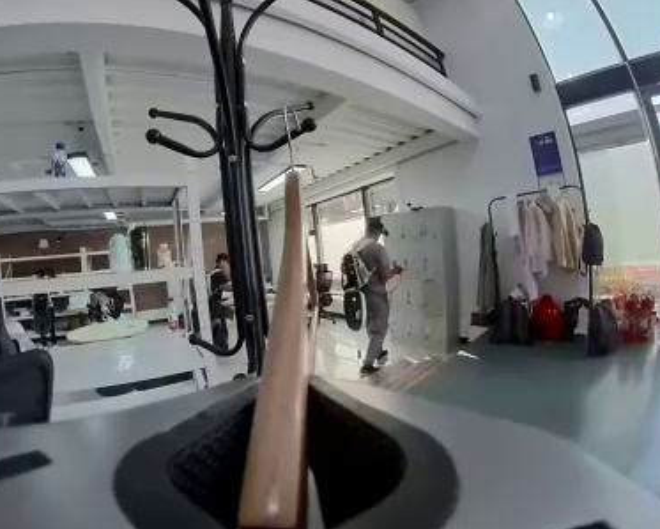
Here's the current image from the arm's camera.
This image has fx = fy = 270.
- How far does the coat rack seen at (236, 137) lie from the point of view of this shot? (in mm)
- About 368 millimeters.
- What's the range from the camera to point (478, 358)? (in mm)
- Estimated at 2469 millimeters.
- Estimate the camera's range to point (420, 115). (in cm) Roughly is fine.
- Its depth is about 237 centimeters.
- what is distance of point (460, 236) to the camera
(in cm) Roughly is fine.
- Maybe 332 centimeters.
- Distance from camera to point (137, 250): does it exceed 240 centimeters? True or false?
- false
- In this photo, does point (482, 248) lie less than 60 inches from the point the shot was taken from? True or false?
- false
